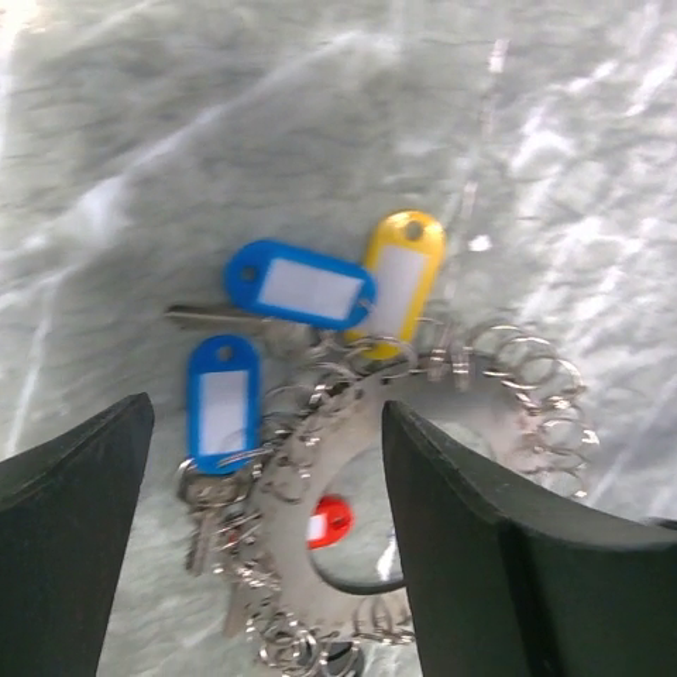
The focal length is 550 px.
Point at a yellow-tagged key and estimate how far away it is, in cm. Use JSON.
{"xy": [405, 254], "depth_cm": 17.4}
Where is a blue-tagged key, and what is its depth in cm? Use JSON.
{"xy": [279, 281], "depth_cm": 16.3}
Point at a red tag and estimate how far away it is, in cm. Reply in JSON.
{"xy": [333, 518], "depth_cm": 21.3}
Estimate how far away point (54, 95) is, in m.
0.13
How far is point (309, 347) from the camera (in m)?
0.18
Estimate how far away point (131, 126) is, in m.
0.14
